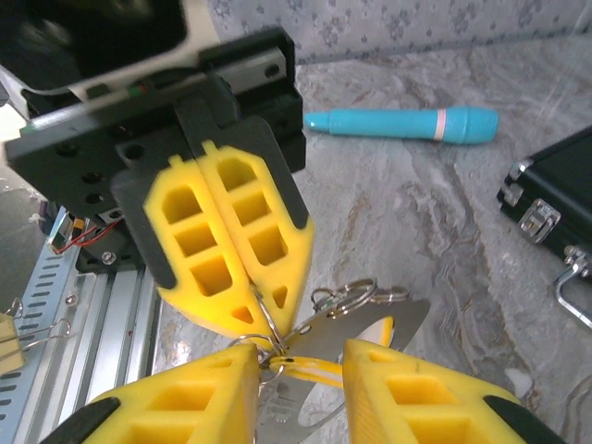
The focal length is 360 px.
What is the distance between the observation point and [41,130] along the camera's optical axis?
0.11m

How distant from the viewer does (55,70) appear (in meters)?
0.09

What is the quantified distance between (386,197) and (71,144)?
1.124 ft

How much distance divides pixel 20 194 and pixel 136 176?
1.461 ft

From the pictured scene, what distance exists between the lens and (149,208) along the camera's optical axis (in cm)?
10.6

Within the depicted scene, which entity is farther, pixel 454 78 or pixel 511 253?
pixel 454 78

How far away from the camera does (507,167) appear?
1.401 feet

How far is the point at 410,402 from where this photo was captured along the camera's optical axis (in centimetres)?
7.3

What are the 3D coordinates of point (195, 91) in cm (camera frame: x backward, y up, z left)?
(-12.0, 4.4, 3.4)

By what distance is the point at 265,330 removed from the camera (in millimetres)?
107

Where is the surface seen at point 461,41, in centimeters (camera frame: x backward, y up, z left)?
(-65.1, 33.0, -29.8)

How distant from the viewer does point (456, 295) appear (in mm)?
328

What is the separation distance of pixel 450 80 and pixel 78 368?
1.961 feet

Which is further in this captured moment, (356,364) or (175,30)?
(175,30)

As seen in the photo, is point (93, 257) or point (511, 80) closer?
point (93, 257)

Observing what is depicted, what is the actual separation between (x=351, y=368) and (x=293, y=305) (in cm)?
3.3

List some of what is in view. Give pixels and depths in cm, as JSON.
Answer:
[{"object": "yellow key", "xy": [305, 364], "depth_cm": 10.6}]

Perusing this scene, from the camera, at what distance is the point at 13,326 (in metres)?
0.29
